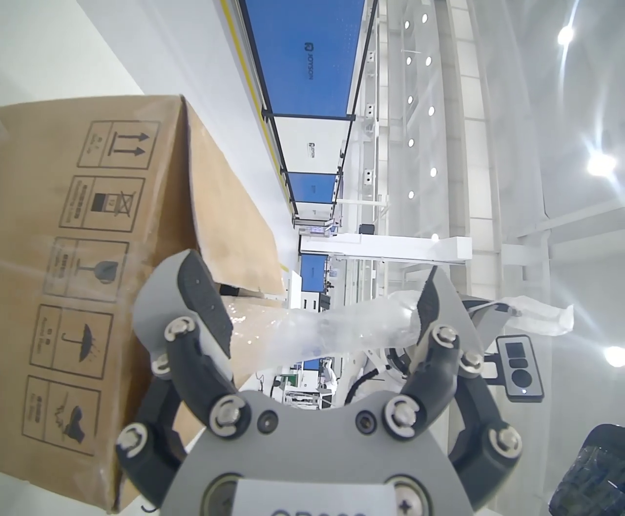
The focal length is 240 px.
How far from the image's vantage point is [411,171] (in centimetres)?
682.9

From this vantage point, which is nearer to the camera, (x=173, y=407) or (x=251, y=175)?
(x=173, y=407)

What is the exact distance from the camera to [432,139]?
6.005 meters

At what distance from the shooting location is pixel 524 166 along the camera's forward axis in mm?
4396

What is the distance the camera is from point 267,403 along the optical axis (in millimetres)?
61

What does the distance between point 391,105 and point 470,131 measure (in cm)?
265.2

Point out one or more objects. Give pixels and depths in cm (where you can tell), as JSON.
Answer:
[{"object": "film", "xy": [342, 328]}, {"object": "box", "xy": [98, 274], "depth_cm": 11.9}]

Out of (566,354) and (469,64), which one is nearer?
(566,354)

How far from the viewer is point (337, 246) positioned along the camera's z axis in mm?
6099

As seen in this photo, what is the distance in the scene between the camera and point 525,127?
4260mm

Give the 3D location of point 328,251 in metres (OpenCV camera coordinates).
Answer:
(0.295, -0.163, 6.139)

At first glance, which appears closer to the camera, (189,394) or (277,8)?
(189,394)

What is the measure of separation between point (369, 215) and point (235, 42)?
572.1 centimetres

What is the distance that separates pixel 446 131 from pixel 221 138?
5907 millimetres

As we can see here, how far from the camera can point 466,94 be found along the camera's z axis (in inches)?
199.80

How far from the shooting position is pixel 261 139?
2855 mm

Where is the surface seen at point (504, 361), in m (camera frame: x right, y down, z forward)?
(0.205, 0.114, 0.245)

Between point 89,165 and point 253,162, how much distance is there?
110.76 inches
